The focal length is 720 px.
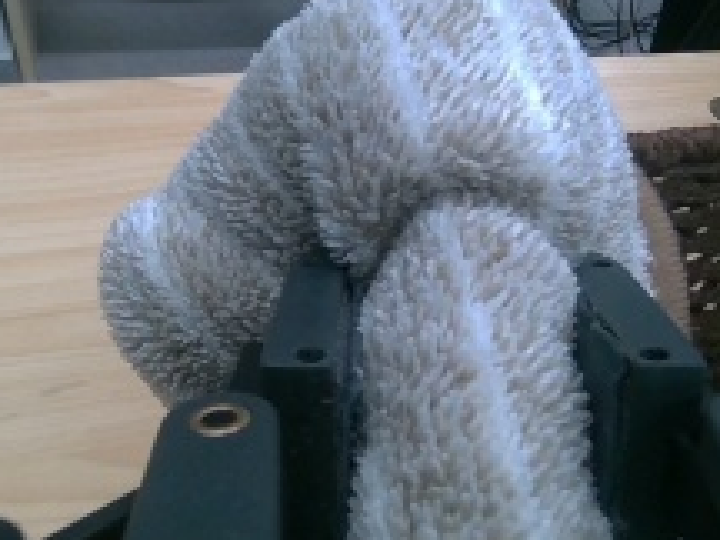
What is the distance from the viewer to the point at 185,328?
11.6 centimetres

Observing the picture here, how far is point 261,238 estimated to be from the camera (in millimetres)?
107

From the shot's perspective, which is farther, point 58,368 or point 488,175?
point 58,368

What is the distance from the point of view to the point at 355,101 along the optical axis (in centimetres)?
9.3

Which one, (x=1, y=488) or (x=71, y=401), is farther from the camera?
(x=71, y=401)

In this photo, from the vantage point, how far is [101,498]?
225 mm

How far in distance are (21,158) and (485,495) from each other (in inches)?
12.74

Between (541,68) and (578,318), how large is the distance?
0.034 m

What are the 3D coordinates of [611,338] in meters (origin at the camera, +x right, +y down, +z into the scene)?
(0.028, 0.008, 0.080)

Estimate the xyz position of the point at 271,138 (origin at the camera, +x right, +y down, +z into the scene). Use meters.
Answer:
(-0.012, -0.018, 0.098)

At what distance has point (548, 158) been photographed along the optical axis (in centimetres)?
9.1

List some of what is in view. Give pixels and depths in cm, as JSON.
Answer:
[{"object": "towel", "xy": [421, 115], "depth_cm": 9.1}]

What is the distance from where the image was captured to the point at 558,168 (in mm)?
92

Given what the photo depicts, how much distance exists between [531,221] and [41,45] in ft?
5.336

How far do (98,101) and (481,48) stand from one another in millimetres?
331

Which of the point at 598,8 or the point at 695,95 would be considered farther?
the point at 598,8

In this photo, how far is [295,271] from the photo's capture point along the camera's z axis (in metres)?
0.097

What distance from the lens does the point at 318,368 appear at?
0.075 metres
